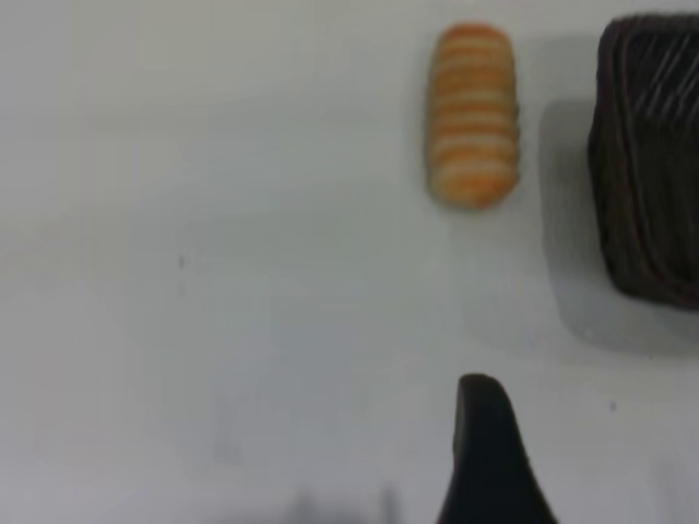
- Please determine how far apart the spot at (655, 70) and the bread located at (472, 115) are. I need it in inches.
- approximately 4.8in
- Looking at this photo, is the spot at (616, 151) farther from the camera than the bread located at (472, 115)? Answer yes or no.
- no
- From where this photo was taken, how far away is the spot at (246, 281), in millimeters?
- approximately 454mm
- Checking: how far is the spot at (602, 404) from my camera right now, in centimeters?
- approximately 43.4cm
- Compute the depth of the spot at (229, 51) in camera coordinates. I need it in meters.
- approximately 0.518m
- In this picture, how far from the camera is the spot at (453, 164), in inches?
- approximately 17.9in
